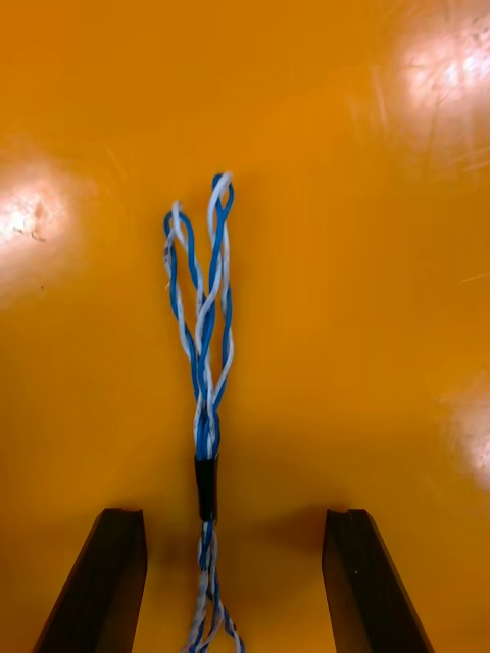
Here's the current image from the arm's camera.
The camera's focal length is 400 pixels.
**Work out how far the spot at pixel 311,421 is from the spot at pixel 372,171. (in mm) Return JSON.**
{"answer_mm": 56}

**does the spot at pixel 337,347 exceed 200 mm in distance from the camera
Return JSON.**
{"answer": false}

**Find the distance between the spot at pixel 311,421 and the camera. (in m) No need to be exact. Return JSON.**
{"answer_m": 0.09}

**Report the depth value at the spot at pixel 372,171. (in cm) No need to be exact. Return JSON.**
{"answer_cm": 8}

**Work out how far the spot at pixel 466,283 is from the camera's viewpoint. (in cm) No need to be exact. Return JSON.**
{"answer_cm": 9}

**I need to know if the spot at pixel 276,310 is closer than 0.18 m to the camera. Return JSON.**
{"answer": true}

